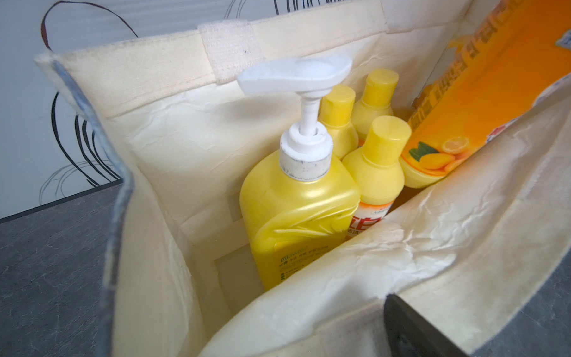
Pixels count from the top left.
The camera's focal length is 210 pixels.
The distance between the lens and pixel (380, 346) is 82 millimetres.
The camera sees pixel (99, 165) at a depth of 437 millimetres.
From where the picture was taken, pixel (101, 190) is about 419 millimetres away.
